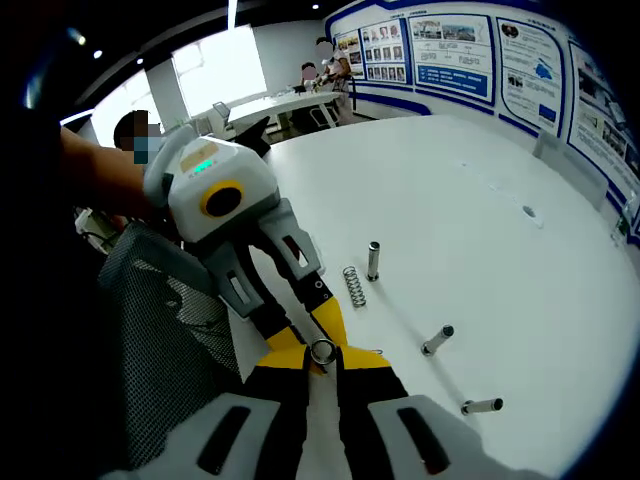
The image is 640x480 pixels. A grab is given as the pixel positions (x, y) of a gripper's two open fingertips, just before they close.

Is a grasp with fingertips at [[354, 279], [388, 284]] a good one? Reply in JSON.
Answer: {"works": false, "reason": "misses"}

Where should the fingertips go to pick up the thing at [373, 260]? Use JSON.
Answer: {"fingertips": [[366, 251], [382, 276]]}

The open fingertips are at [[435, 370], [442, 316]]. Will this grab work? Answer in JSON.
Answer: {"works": true}

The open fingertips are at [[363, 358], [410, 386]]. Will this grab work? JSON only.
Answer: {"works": false, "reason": "misses"}

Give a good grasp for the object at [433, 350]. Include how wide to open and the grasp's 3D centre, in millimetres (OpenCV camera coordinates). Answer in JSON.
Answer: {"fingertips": [[428, 364], [442, 320]], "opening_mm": 48, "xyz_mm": [106, 88, 165]}

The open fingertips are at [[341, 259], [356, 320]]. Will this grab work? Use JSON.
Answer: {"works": true}

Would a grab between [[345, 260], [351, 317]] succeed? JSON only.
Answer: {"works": true}

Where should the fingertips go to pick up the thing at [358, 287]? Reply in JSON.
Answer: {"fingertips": [[341, 265], [363, 312]]}

